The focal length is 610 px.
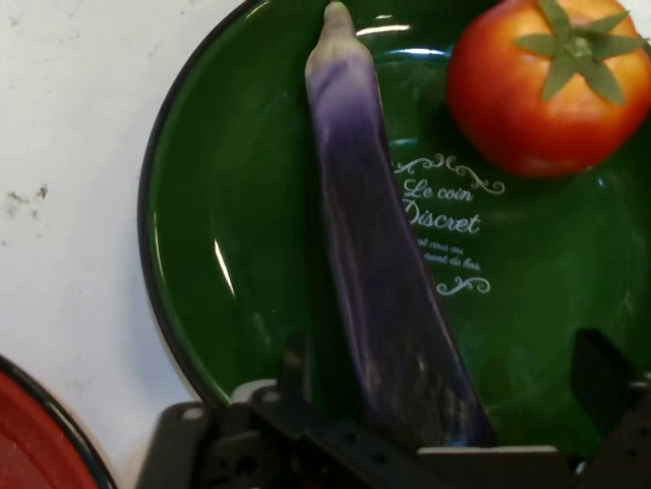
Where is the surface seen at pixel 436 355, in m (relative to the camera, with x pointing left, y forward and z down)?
(-0.035, 0.194, 0.035)

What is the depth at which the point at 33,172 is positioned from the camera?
265 millimetres

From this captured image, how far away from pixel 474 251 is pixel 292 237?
3.03 inches

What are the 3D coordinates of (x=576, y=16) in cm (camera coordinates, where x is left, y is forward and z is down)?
(-8.9, 22.0, -8.0)

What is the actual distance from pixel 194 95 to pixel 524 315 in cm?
16.0

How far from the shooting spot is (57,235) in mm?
258

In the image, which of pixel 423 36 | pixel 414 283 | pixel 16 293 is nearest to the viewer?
pixel 414 283

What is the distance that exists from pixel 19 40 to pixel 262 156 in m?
0.125

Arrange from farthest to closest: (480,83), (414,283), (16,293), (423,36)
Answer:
(423,36) → (16,293) → (480,83) → (414,283)

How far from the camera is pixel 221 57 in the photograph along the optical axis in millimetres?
251

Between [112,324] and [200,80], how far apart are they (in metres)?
0.104

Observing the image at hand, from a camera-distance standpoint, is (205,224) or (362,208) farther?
(205,224)

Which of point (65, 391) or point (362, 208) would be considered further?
point (65, 391)

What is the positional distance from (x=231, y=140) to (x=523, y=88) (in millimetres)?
118

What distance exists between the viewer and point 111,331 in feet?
0.817

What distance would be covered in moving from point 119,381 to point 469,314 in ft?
0.468

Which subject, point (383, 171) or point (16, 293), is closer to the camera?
point (383, 171)

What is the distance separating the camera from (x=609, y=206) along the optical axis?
0.265 metres

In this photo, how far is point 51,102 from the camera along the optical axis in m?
0.274

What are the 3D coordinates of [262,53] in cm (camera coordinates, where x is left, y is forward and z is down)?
(2.7, 26.2, -8.1)

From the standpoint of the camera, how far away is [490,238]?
0.262 metres

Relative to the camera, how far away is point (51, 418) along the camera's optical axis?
206 mm

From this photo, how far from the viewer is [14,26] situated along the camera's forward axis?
11.14 inches
